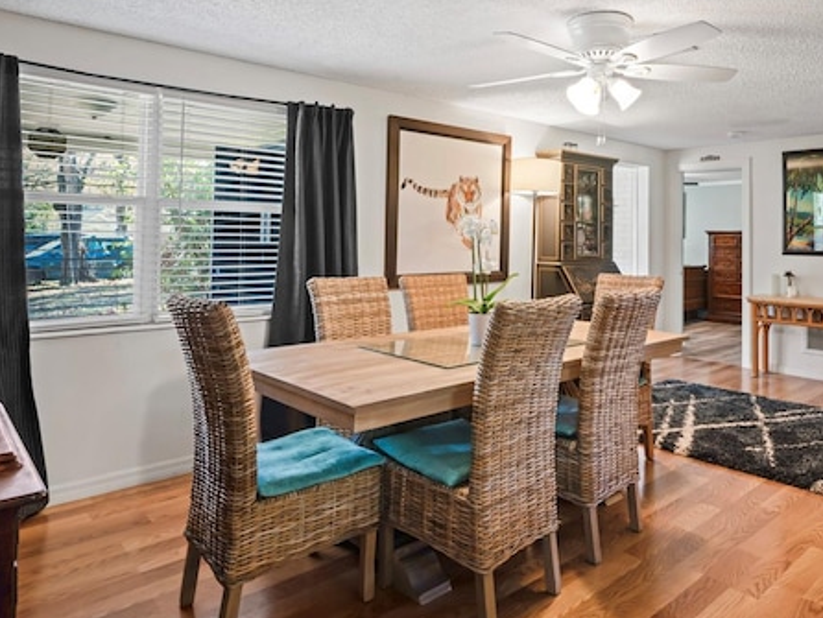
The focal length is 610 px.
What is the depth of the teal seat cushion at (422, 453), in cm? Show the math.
Endpoints: (373, 444), (472, 444)
Physical size ≈ 36.8 cm
Size in pixels = 472 - 373 = 99 px
Distance from the camera = focal length × physical size / size in pixels = 610 × 36.8 / 99 = 226.7 cm
